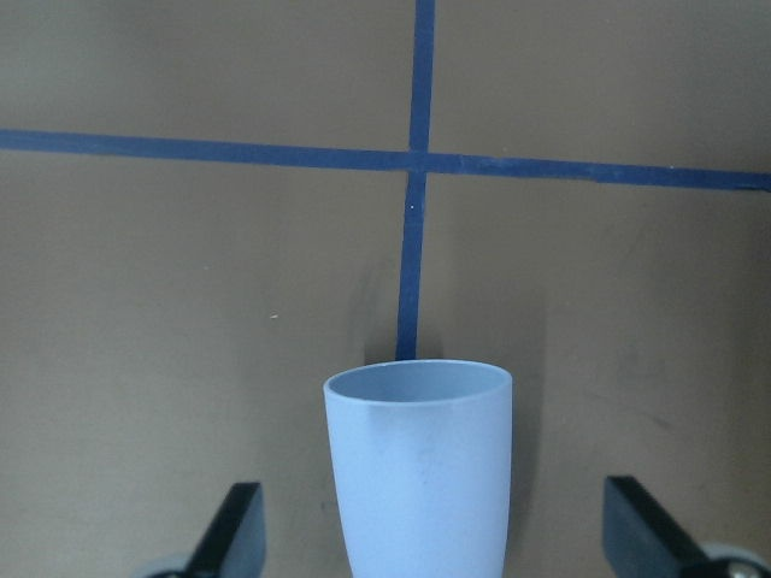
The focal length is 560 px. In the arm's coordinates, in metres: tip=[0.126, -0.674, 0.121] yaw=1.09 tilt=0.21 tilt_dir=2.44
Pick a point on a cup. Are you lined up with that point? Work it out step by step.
Cup: pixel (421, 470)
Where the gripper would land: (417, 461)
Gap right in the image ≈ 0.002 m
Gap up in the image ≈ -0.004 m
Image right, in the arm's axes = (cos(yaw), sin(yaw)) = (cos(1.09), sin(1.09)) = (0.462, 0.887)
Image up, in the arm's axes = (-sin(yaw), cos(yaw)) = (-0.887, 0.462)
Move = gap right · image right + gap up · image up = 0.002 · (0.462, 0.887) + (-0.004) · (-0.887, 0.462) = (0.004, 0.000) m
Goal = tip + move = (0.126, -0.674) + (0.004, 0.000) = (0.130, -0.674) m
Distance to move = √(0.004² + 0.000²) = 0.004 m
Lined up (within 0.02 m)? 0.004 < 0.02, so yes
